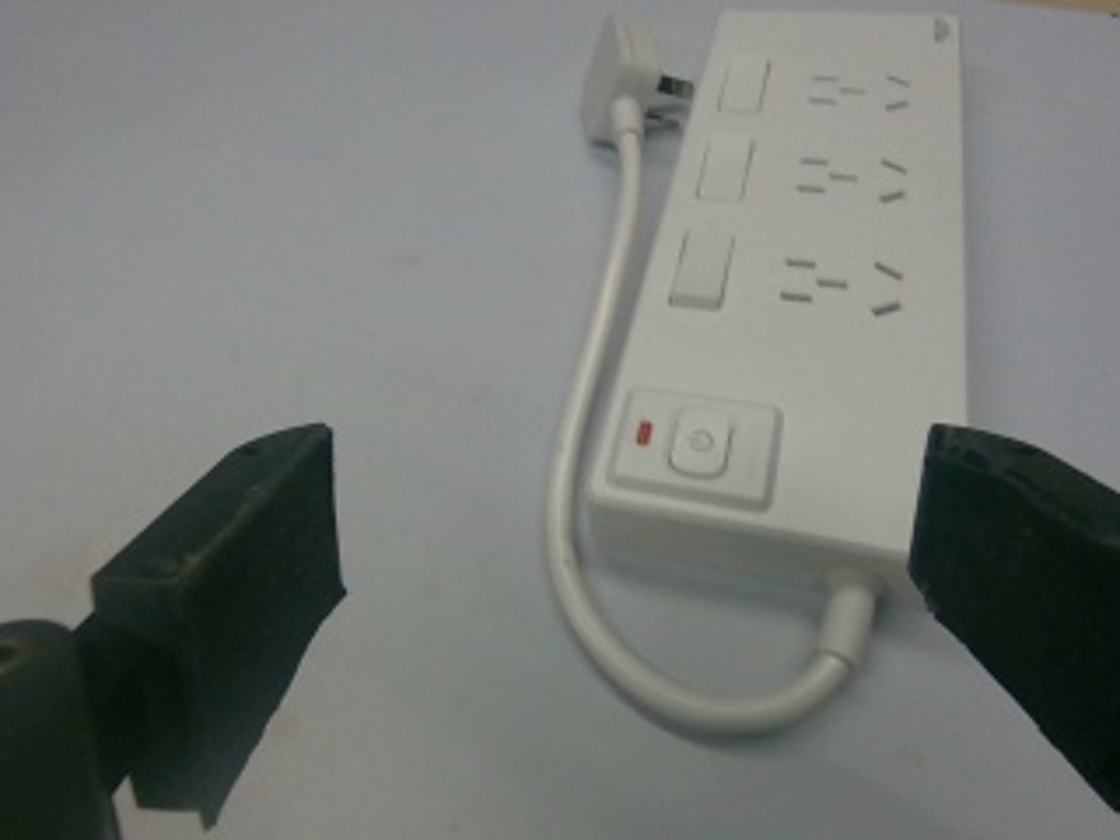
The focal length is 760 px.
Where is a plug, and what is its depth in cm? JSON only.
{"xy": [624, 78], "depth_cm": 26.6}
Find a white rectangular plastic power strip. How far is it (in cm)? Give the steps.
Location: (789, 376)
Opposite edges: (650, 264), (965, 315)
Size in the image = √((965 − 650)² + (315 − 264)²) = 319 px
Physical size ≈ 8.4 cm
Depth = focal length × physical size ÷ size in the image = 760 × 8.4 ÷ 319 = 20.0 cm
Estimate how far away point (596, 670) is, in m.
0.183
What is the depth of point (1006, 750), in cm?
16.3
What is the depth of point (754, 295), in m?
0.210
